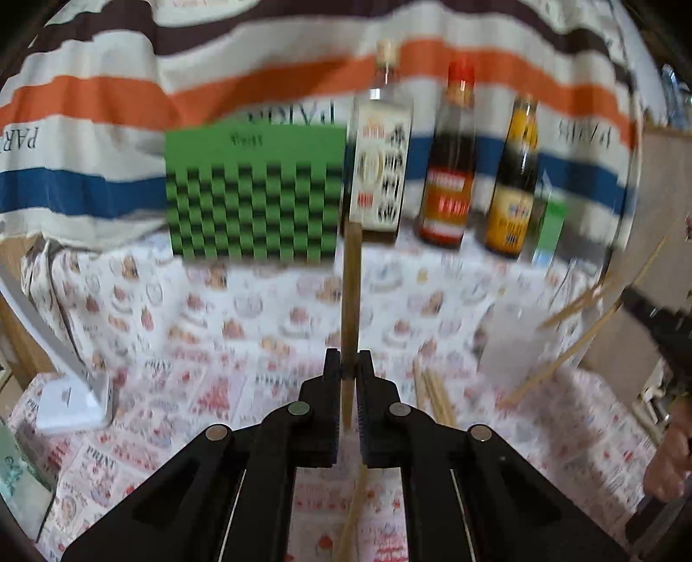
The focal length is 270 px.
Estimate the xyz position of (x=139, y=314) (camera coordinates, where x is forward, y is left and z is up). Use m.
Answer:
(0.284, 0.281, -0.036)

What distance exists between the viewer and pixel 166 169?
0.195m

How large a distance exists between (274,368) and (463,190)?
1.057 feet

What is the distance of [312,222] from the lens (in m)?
0.241

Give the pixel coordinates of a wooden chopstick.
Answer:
[351, 298]

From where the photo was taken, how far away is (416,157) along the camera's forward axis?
11.73 inches

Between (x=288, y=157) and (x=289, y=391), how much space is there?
24.4 cm

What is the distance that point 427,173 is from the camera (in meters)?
0.304

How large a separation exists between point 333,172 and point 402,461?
0.725ft

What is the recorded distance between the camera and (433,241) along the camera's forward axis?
32.6 cm

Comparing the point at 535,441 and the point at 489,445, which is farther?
the point at 535,441

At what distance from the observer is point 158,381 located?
0.261 m

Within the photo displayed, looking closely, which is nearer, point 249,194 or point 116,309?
point 249,194

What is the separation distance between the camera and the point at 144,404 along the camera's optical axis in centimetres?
22.2

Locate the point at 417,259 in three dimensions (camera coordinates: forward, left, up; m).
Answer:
(0.298, -0.084, 0.034)

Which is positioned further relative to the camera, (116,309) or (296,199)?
(116,309)

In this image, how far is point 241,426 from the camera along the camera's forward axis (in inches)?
9.01

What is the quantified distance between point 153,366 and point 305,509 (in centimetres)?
27.1
